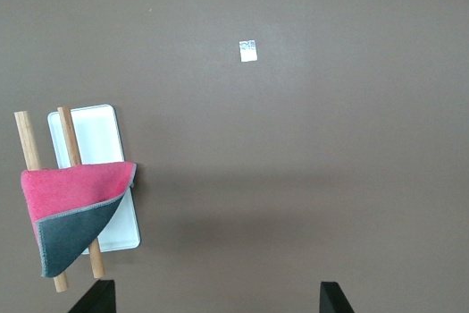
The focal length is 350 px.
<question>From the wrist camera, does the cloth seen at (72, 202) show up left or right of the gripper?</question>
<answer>Left.</answer>
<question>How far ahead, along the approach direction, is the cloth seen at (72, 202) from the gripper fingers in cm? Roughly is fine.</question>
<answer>29 cm.</answer>
